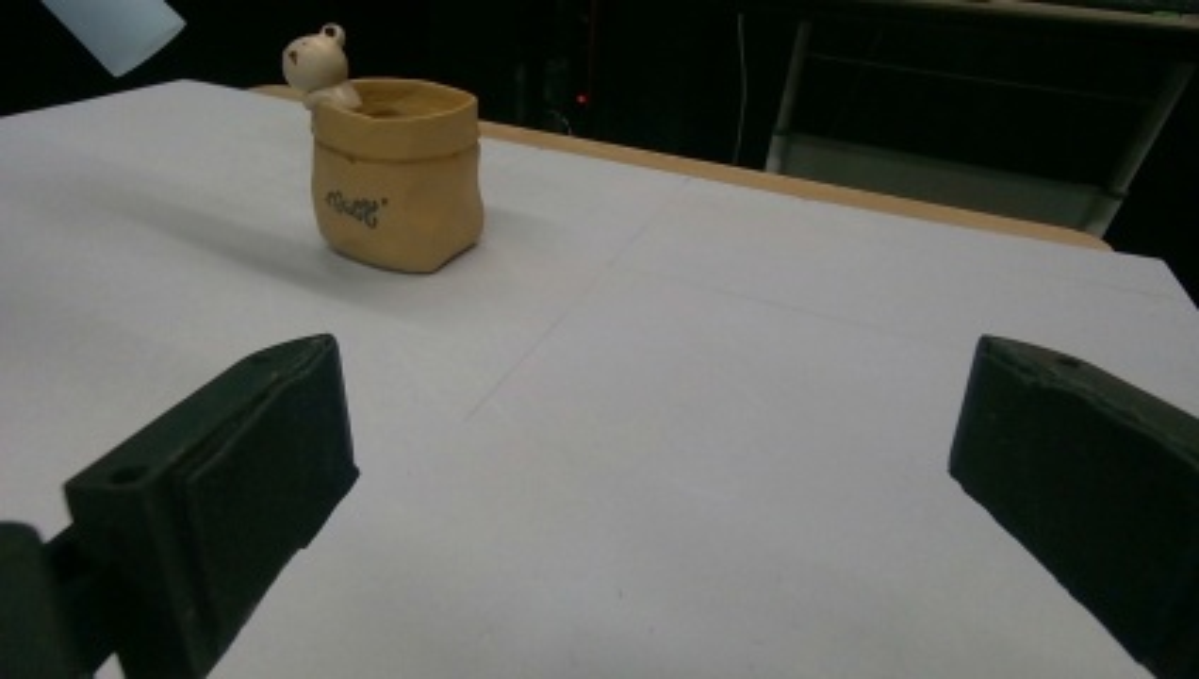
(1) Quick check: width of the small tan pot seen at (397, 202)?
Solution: Around 7.8 cm.
